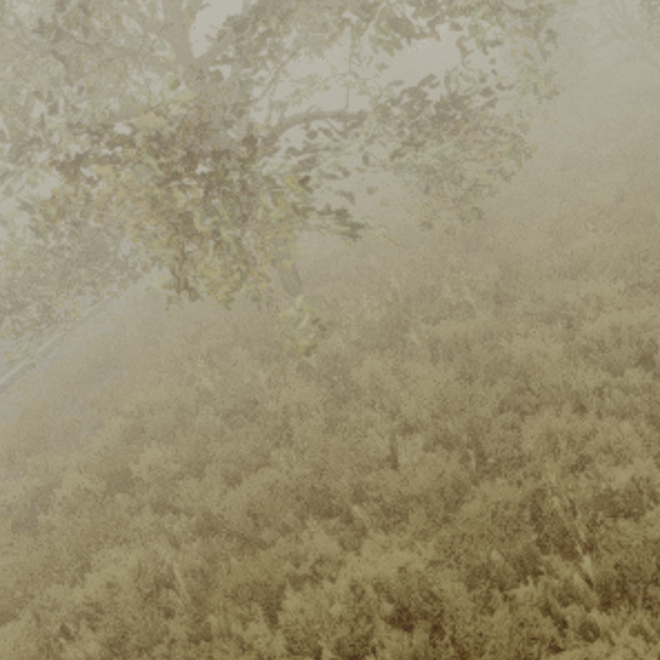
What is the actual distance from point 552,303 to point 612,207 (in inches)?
132

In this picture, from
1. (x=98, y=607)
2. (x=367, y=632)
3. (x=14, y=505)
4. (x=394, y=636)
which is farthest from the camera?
(x=14, y=505)

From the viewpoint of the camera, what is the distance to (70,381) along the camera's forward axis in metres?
12.0

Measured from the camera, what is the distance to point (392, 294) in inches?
388

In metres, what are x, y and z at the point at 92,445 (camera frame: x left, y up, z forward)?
(3.07, -1.48, 9.01)

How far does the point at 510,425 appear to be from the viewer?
7236 mm

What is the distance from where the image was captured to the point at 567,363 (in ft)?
23.0

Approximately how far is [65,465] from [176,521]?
237 cm

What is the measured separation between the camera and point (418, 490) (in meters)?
6.18

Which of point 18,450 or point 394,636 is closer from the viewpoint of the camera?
point 394,636

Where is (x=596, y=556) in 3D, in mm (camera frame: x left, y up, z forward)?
(-1931, -1654, 5285)

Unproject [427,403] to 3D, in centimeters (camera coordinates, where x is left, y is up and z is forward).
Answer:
(-99, -75, 735)

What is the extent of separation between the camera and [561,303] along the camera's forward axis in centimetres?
875

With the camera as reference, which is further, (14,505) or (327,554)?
(14,505)

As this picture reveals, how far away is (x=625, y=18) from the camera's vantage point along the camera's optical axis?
1638 centimetres

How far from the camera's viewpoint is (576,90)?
22.5 meters

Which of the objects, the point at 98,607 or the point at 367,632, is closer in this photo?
the point at 367,632

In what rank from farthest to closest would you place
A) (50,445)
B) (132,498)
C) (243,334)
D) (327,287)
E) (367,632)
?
1. (327,287)
2. (243,334)
3. (50,445)
4. (132,498)
5. (367,632)

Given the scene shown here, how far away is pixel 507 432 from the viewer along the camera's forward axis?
275 inches

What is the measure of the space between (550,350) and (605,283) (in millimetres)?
1376

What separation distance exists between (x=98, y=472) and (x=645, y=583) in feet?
19.3

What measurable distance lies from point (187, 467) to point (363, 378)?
227 cm

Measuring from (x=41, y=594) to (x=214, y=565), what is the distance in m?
1.69
